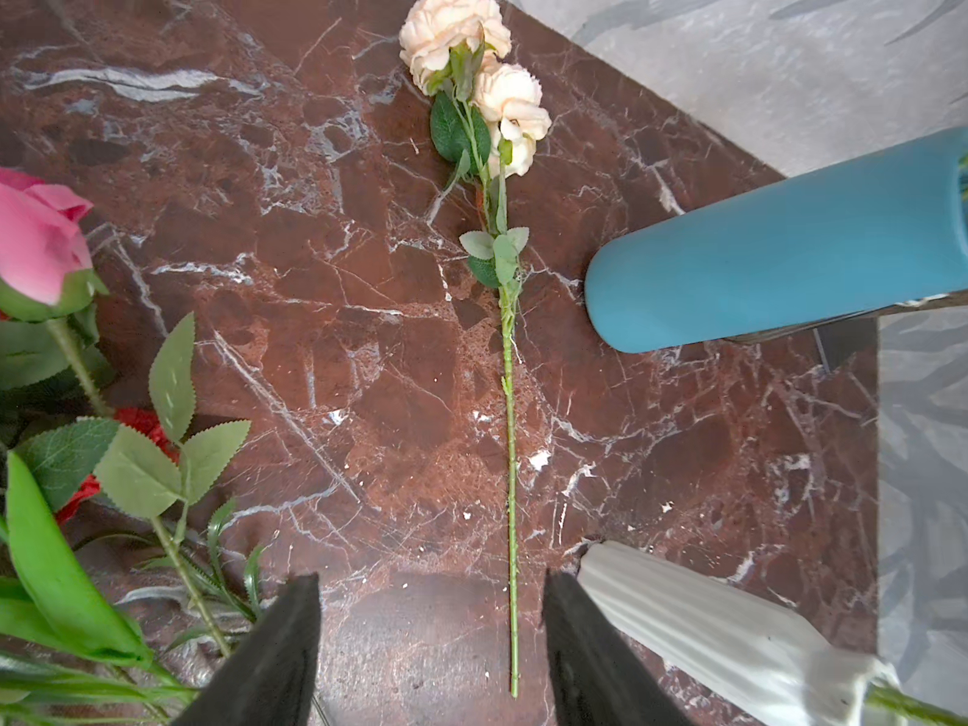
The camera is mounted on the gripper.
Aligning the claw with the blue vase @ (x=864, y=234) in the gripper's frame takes 21.8 cm right and 4.9 cm up.
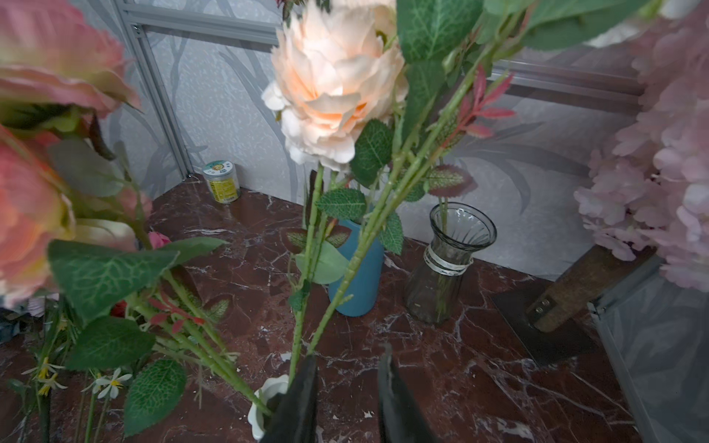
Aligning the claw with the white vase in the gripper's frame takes 7.2 cm left and 15.5 cm down.
